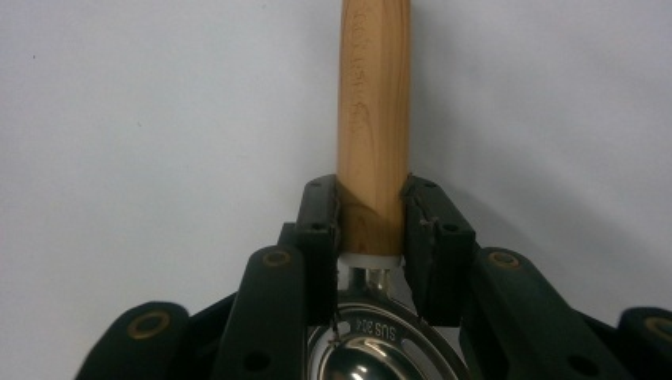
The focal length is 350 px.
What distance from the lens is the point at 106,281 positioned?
0.464 feet

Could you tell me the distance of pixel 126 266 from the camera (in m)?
0.141

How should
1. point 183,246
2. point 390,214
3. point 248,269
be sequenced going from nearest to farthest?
point 248,269, point 390,214, point 183,246

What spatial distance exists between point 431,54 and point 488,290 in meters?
0.099

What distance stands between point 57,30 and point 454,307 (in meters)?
0.204

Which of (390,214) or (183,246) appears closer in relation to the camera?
(390,214)

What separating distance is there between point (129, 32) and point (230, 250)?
11.0cm

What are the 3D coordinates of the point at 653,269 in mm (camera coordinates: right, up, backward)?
(104, -26, -112)

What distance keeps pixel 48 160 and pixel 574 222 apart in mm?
215

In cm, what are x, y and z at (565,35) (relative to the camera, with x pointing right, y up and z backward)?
(8.5, 5.7, -12.5)

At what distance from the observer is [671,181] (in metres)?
0.114

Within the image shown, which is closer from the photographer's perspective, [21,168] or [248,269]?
[248,269]

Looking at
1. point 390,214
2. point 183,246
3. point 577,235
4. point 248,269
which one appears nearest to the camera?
point 248,269

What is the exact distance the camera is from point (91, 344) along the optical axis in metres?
0.139

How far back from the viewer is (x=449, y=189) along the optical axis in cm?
12.5

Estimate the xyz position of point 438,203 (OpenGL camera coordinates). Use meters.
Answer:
(0.026, -0.003, -0.087)

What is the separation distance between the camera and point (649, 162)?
11.6 cm

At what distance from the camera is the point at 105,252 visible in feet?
0.469

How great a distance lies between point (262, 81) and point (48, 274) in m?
0.123

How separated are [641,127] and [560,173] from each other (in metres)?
0.031

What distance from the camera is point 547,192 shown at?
0.120 m

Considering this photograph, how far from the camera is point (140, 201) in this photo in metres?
0.143
